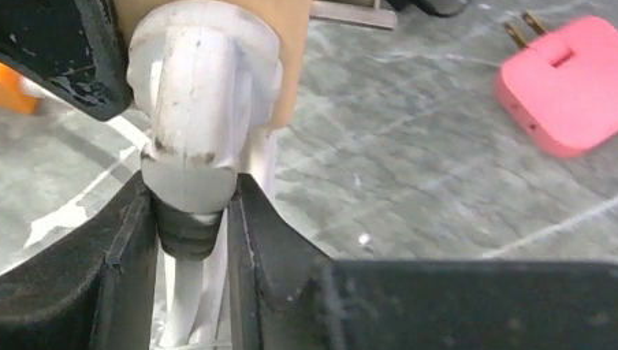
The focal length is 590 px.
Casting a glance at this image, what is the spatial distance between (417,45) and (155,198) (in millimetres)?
234

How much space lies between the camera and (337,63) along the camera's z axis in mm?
321

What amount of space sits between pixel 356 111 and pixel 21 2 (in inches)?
8.60

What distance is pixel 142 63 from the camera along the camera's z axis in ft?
0.384

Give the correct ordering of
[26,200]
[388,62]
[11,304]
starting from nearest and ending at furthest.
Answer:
[11,304]
[26,200]
[388,62]

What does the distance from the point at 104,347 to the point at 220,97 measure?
5.0cm

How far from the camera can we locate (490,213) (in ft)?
0.984

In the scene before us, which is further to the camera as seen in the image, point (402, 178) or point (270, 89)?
point (402, 178)

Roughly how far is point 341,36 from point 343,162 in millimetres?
72

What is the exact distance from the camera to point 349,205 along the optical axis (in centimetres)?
29.9

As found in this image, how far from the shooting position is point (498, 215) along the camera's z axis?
300 mm

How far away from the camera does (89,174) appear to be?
0.298 metres

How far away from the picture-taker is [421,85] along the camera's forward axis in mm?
318

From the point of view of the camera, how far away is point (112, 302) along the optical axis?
0.087 m

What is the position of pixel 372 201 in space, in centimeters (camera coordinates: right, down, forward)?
(3.0, 1.2, 30.0)

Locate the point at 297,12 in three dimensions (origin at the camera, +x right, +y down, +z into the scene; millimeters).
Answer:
(-2, -33, 119)

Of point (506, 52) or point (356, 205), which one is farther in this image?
point (506, 52)

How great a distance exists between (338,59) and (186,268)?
20.9cm

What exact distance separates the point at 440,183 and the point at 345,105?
61 millimetres

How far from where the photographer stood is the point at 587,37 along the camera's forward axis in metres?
0.311

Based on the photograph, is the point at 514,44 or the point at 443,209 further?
the point at 514,44

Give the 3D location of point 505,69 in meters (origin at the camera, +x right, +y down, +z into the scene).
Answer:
(0.096, -0.053, 0.306)

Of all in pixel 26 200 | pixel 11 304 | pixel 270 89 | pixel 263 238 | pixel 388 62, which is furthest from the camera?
pixel 388 62
